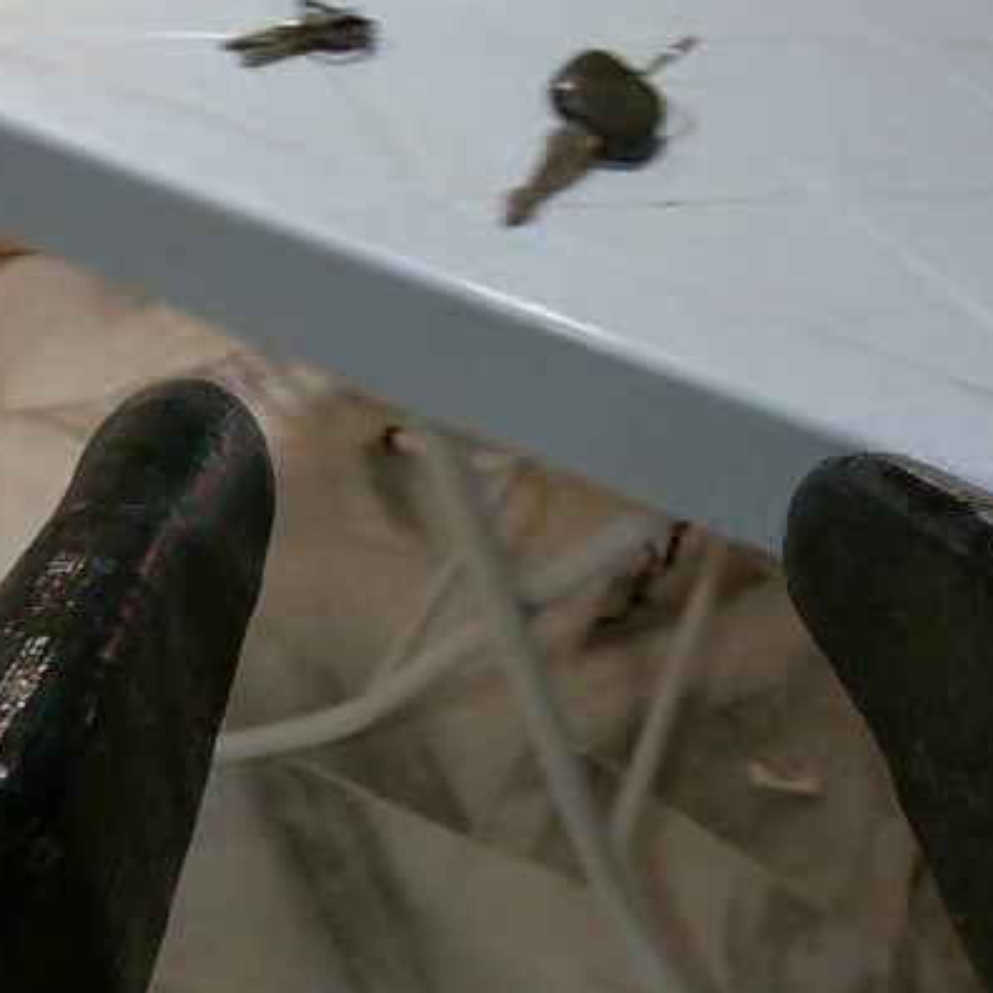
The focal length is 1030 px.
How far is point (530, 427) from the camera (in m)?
0.239
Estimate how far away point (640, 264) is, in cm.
24.9
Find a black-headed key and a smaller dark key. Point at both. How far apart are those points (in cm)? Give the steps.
Black-headed key: at (588, 119), depth ≈ 28.5 cm
Smaller dark key: at (302, 36), depth ≈ 32.4 cm
Gap across the image ≈ 9.4 cm
Depth gap = 32.4 − 28.5 = 3.9 cm
Total distance = √(gap across the image² + depth gap²) = √(9.4² + 3.9²) = 10.2 cm
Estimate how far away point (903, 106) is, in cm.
34.0
